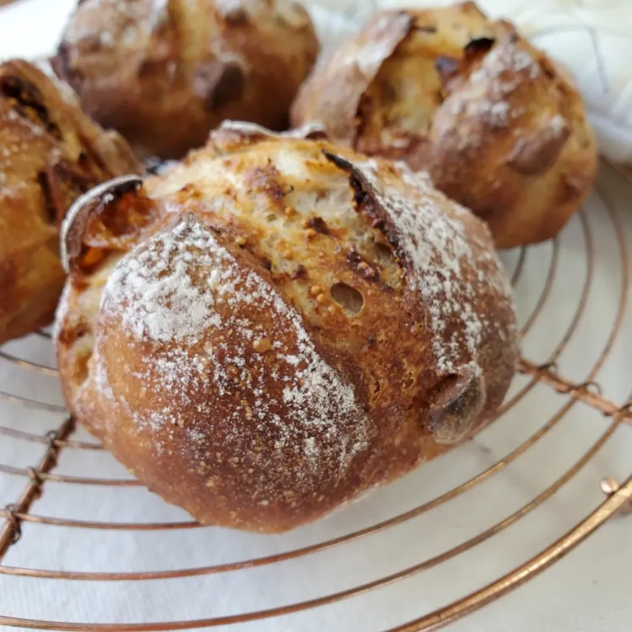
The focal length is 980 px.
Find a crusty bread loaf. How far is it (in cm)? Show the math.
Location: (280, 328)
Edges: (56, 334), (513, 321)
Apparent size = √((513 - 56)² + (334 - 321)²) = 457 px
Real size ≈ 10.0 cm
Distance = focal length · real size / apparent size = 980 · 10.0 / 457 = 21.4 cm
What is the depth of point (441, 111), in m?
0.267
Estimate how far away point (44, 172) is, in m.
0.250
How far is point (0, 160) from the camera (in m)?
0.243
